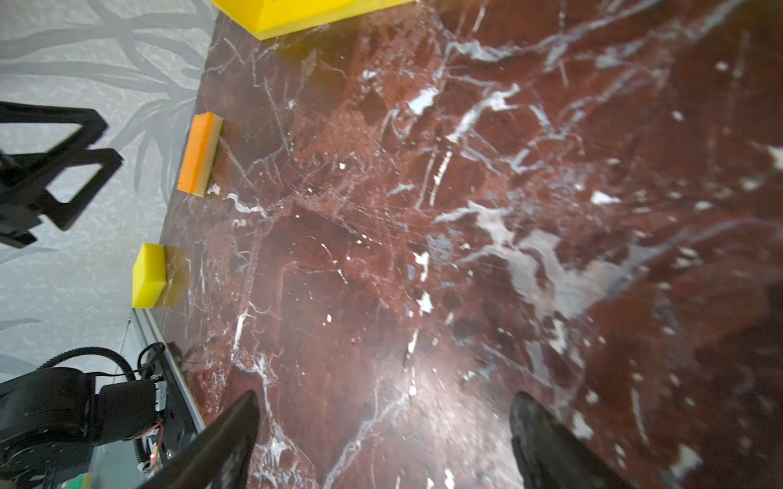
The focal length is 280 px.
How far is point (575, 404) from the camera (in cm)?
11.1
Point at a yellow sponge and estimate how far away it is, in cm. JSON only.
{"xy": [151, 260], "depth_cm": 47.5}
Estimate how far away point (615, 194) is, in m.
0.11
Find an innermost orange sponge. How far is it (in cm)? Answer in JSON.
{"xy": [208, 124], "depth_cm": 40.5}
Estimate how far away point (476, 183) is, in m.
0.15
